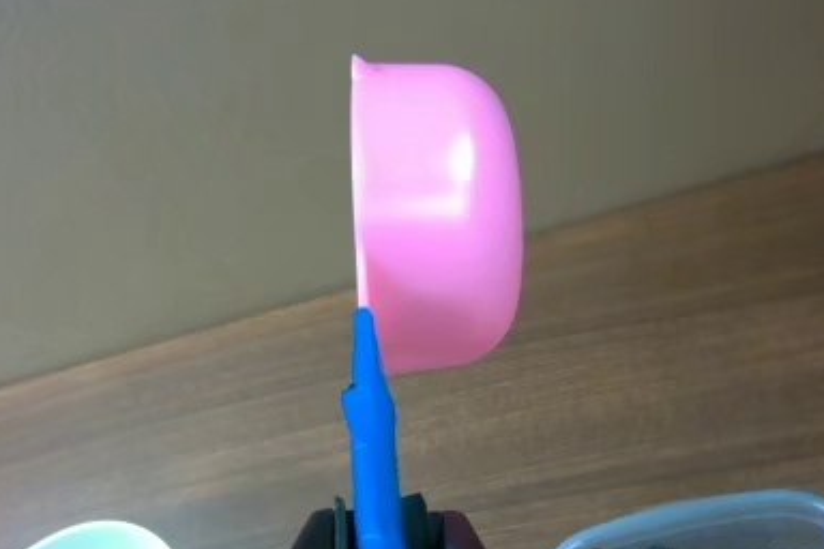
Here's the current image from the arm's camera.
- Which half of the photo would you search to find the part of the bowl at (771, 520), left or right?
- Right
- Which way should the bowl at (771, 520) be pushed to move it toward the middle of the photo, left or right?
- Left
